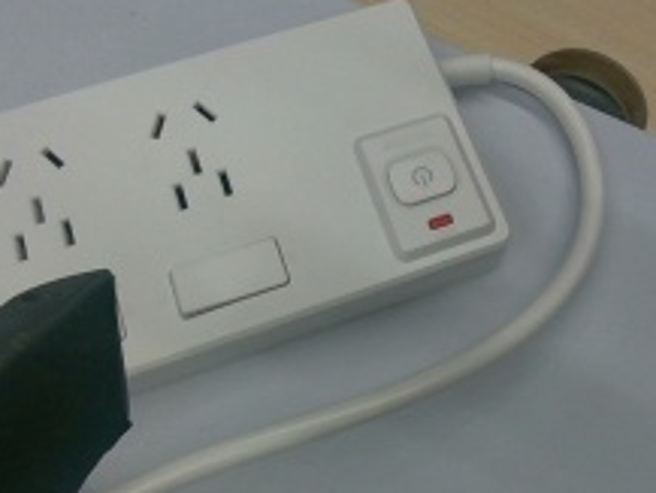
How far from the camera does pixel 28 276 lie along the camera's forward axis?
0.180m

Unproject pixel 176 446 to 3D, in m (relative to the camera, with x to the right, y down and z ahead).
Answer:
(-0.041, 0.055, 0.185)

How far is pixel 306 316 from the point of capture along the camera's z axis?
0.175 m

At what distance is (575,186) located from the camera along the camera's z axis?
0.205 m

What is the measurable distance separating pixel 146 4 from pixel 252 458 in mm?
164

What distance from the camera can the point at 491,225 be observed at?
17.6cm

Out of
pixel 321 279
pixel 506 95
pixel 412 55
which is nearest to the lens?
pixel 321 279

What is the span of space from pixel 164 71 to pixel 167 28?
0.043m

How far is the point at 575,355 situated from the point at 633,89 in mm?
116

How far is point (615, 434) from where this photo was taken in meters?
0.179

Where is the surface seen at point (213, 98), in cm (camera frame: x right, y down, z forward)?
(-3.3, -4.3, 19.5)

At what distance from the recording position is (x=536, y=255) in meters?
0.199

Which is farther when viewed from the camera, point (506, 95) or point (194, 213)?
point (506, 95)

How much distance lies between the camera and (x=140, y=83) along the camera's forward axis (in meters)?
0.198

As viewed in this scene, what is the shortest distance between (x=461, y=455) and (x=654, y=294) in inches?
3.01

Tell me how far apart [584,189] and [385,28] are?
7.8cm

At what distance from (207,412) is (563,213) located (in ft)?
0.405

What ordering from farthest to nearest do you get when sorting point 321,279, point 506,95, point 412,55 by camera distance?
point 506,95
point 412,55
point 321,279

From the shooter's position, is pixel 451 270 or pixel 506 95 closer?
pixel 451 270

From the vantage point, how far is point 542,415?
0.182 meters

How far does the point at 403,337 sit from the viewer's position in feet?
0.632

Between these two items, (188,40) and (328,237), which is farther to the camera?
(188,40)

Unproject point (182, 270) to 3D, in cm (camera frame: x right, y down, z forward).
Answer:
(-3.8, 0.6, 17.7)
